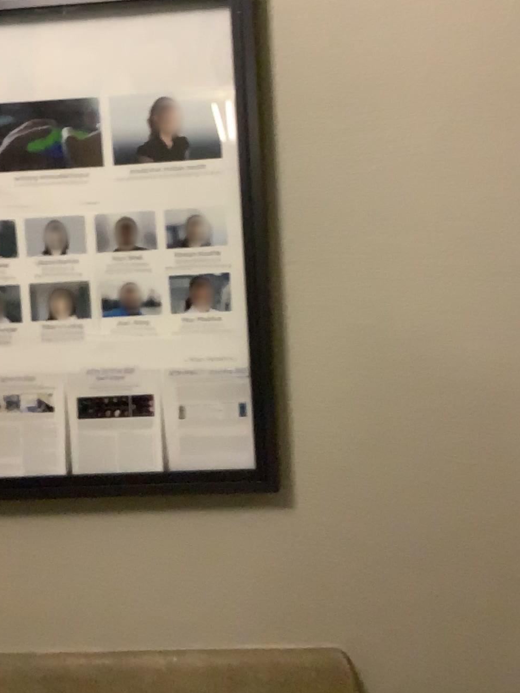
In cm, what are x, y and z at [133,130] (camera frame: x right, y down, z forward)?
(-28, -47, 183)

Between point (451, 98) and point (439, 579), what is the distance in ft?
3.41

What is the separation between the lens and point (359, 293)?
1.85 meters

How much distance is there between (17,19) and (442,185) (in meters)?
0.99

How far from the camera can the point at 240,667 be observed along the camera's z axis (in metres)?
1.97

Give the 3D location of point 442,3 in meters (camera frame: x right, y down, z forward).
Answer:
(0.38, -0.72, 1.74)

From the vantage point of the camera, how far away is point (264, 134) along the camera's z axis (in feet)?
5.81

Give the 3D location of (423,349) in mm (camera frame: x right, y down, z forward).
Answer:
(351, 5, 1859)

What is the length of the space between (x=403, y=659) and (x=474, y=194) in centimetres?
103

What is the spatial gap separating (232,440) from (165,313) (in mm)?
321

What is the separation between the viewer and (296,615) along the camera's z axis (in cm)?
197

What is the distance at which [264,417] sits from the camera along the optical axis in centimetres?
188

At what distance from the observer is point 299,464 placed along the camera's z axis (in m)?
1.92

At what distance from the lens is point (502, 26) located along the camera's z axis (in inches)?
68.5

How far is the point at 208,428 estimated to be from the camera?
192cm

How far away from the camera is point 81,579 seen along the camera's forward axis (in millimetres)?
2003

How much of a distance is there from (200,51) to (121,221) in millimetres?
409

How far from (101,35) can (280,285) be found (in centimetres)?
67

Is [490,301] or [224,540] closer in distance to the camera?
[490,301]
